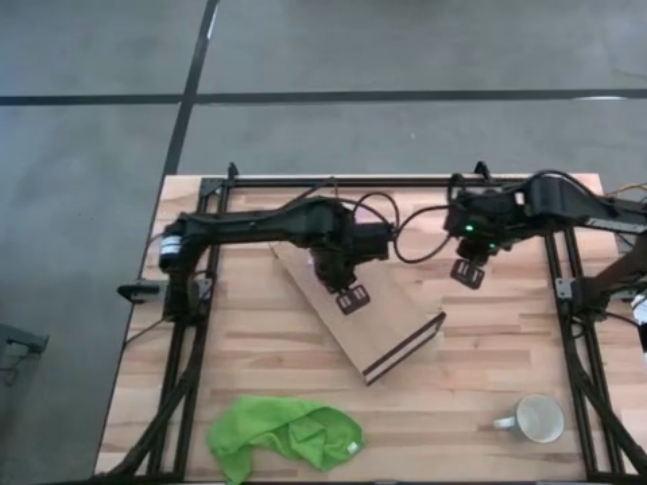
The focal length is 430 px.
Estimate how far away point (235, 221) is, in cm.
64.4
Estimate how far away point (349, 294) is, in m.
0.759
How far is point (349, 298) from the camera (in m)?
0.755
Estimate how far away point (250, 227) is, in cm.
63.8
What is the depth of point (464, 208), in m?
0.630
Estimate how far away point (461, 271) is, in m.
0.717
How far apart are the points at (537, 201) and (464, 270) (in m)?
0.181
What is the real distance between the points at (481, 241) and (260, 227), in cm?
36.0
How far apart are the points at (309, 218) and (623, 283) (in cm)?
59.8
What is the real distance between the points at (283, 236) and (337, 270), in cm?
14.2
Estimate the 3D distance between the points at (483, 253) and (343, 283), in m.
0.254
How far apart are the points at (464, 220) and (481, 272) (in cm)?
14.5
